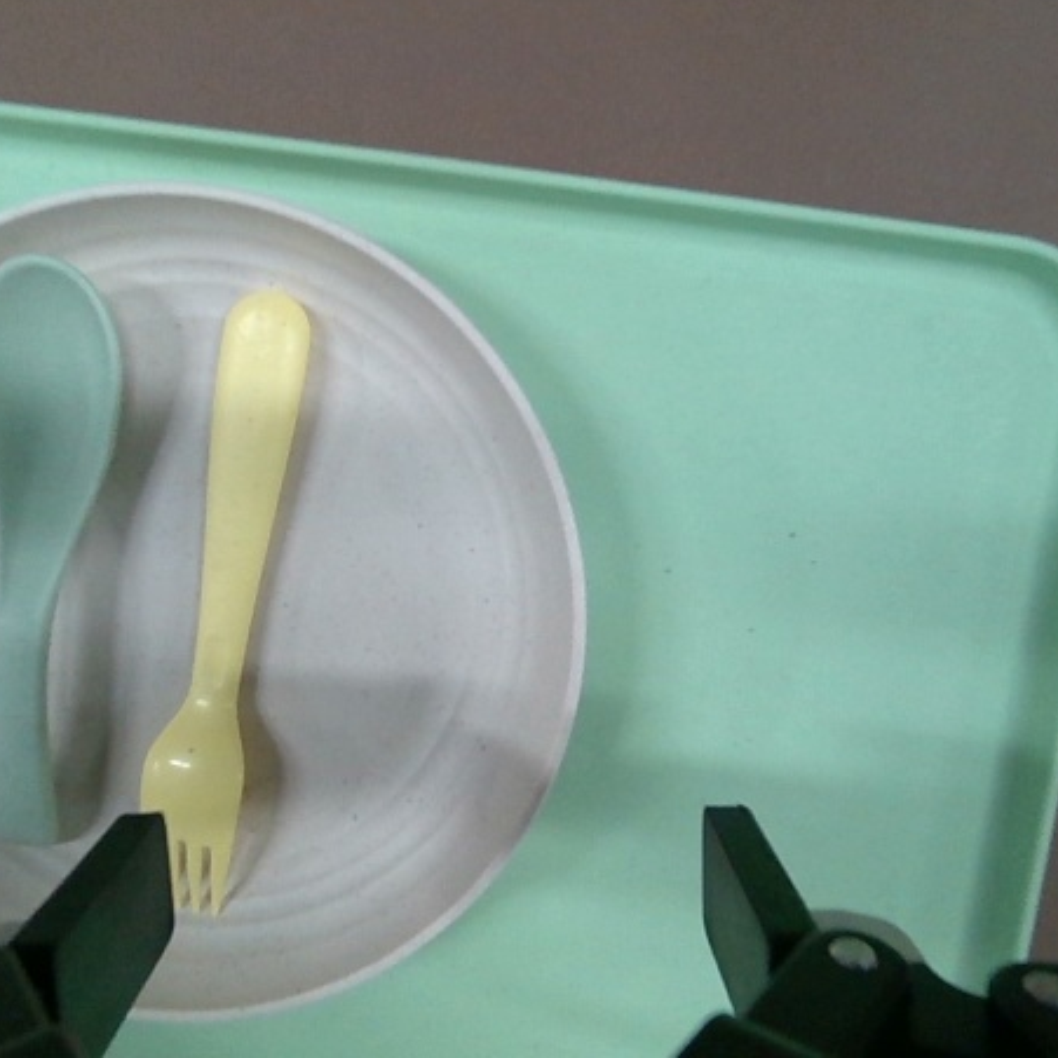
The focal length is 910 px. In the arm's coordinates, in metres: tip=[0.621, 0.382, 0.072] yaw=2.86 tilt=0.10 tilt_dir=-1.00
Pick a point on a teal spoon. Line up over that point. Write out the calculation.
Teal spoon: at (48, 364)
Going straight down, the gripper lands at: (474, 720)
Offset right in the image: about -0.097 m
Offset up in the image: about 0.090 m
Image right, in the arm's axes = (cos(yaw), sin(yaw)) = (cos(2.86), sin(2.86)) = (-0.961, 0.278)
Image up, in the arm's axes = (-sin(yaw), cos(yaw)) = (-0.278, -0.961)
Move = offset right * image right + offset up * image up = -0.097 * (-0.961, 0.278) + 0.090 * (-0.278, -0.961) = (0.068, -0.113) m
Target = tip + move = (0.621, 0.382) + (0.068, -0.113) = (0.689, 0.269) m
Distance to move = sqrt(0.068^2 + (-0.113)^2) = 0.132 m
Lined up to begin with (within 0.02 m)? 0.132 >= 0.02, so no
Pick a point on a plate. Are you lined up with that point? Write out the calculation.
Plate: at (411, 681)
Going straight down, the gripper lands at: (474, 720)
Offset right in the image: about -0.015 m
Offset up in the image: about 0.009 m
Image right, in the arm's axes = (cos(yaw), sin(yaw)) = (cos(2.86), sin(2.86)) = (-0.961, 0.278)
Image up, in the arm's axes = (-sin(yaw), cos(yaw)) = (-0.278, -0.961)
Move = offset right * image right + offset up * image up = -0.015 * (-0.961, 0.278) + 0.009 * (-0.278, -0.961) = (0.012, -0.013) m
Target = tip + move = (0.621, 0.382) + (0.012, -0.013) = (0.633, 0.369) m
Distance to move = sqrt(0.012^2 + (-0.013)^2) = 0.018 m
Lined up (within 0.02 m)? 0.018 < 0.02, so yes
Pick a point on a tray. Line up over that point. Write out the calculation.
Tray: at (838, 435)
Going straight down, the gripper lands at: (474, 720)
Offset right in the image: about 0.092 m
Offset up in the image: about 0.071 m
Image right, in the arm's axes = (cos(yaw), sin(yaw)) = (cos(2.86), sin(2.86)) = (-0.961, 0.278)
Image up, in the arm's axes = (-sin(yaw), cos(yaw)) = (-0.278, -0.961)
Move = offset right * image right + offset up * image up = 0.092 * (-0.961, 0.278) + 0.071 * (-0.278, -0.961) = (-0.108, -0.043) m
Target = tip + move = (0.621, 0.382) + (-0.108, -0.043) = (0.513, 0.339) m
Distance to move = sqrt((-0.108)^2 + (-0.043)^2) = 0.116 m
Lined up to begin with (within 0.02 m)? 0.116 >= 0.02, so no
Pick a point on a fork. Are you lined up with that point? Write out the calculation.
Fork: at (193, 770)
Going straight down, the gripper lands at: (474, 720)
Offset right in the image: about -0.068 m
Offset up in the image: about -0.010 m
Image right, in the arm's axes = (cos(yaw), sin(yaw)) = (cos(2.86), sin(2.86)) = (-0.961, 0.278)
Image up, in the arm's axes = (-sin(yaw), cos(yaw)) = (-0.278, -0.961)
Move = offset right * image right + offset up * image up = -0.068 * (-0.961, 0.278) + (-0.010) * (-0.278, -0.961) = (0.068, -0.009) m
Target = tip + move = (0.621, 0.382) + (0.068, -0.009) = (0.689, 0.373) m
Distance to move = sqrt(0.068^2 + (-0.009)^2) = 0.069 m
Lined up (within 0.02 m)? 0.069 >= 0.02, so no
